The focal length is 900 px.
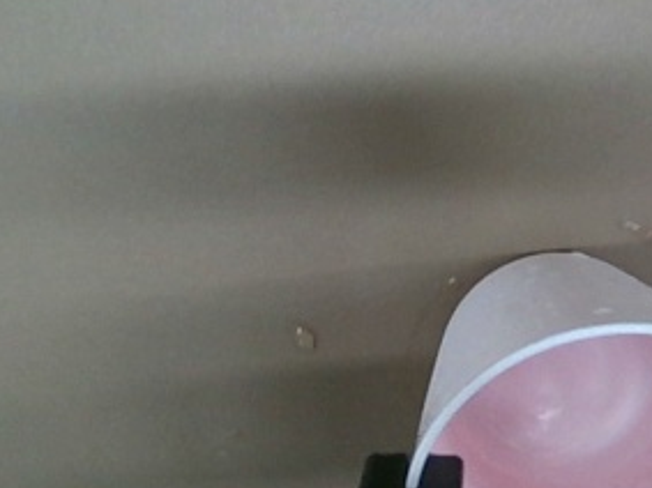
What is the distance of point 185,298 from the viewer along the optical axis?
23.1cm

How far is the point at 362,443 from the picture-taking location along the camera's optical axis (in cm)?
23.7

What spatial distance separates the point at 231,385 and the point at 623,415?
0.328 ft

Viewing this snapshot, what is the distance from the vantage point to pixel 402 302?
0.738ft

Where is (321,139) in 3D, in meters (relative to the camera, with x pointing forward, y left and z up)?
(0.216, 0.001, 0.025)

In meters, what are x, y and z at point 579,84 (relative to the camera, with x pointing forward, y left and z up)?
(0.205, -0.060, 0.038)

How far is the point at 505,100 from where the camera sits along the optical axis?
0.208 meters

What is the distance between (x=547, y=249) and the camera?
0.217 metres

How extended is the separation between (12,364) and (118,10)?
9.3 centimetres

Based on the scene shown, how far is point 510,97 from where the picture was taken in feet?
0.681

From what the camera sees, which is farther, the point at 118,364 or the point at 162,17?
the point at 118,364

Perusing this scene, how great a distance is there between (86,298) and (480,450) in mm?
105

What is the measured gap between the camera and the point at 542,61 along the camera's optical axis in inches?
8.05

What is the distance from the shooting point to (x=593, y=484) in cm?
21.5

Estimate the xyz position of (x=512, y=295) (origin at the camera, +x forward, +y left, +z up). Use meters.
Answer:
(0.187, -0.040, -0.011)

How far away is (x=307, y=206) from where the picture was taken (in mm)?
221

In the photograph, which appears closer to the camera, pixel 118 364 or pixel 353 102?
pixel 353 102

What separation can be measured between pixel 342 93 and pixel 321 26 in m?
0.016

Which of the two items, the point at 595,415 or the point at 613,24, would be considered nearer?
the point at 613,24

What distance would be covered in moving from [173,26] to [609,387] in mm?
139
